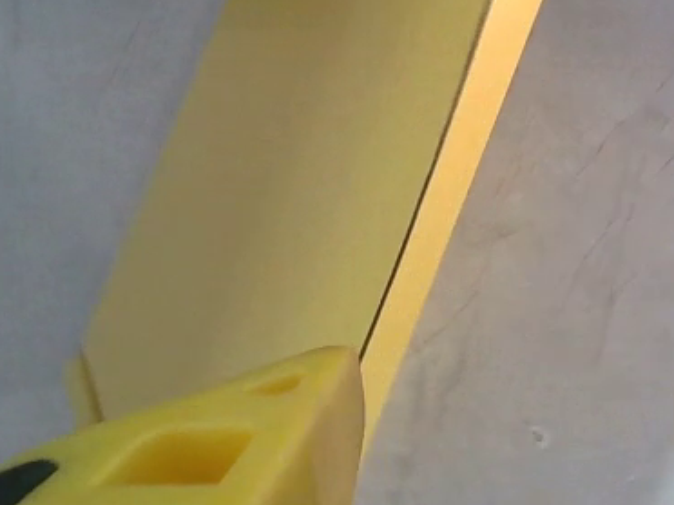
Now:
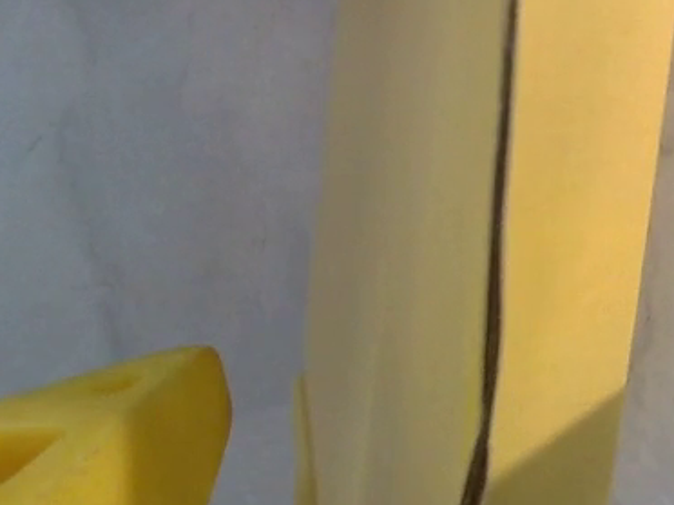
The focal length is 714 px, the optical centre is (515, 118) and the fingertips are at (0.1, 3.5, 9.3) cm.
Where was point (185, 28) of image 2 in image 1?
[117, 45]
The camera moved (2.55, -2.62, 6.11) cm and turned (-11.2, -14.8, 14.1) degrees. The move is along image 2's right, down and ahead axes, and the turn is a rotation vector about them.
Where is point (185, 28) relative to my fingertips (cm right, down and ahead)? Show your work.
Match in image 1: (117, 45)
Lens distortion: small
Corrected for the turn = (117, 45) rotated by (11.2, 14.8, -14.1) degrees = (303, -13)
Disparity in x = 303 − 185 = 118 px
Pixels from centre = 303 − 515 = -212 px
Depth = (focal length × move right − pixels from centre × move ahead) ÷ disparity = (714 × 2.55 − (-212) × 6.11) ÷ 118 = (1820.7 − (-1295.32)) ÷ 118 = 3116.02 ÷ 118 = 26.4 cm
Right of the camera = (x − centre x) × depth ÷ focal length = (185 − 515) × 26.4 ÷ 714 = -12.2 cm
Down from the camera = (y − centre y) × depth ÷ focal length = (28 − 118) × 26.4 ÷ 714 = -3.3 cm
From the fingertips = (right, down, depth) − fingertips = (-12.2, -3.3, 26.4) − (0.1, 3.5, 9.3) = (-12.3, -6.8, 17.1) cm
Between the fingers? no
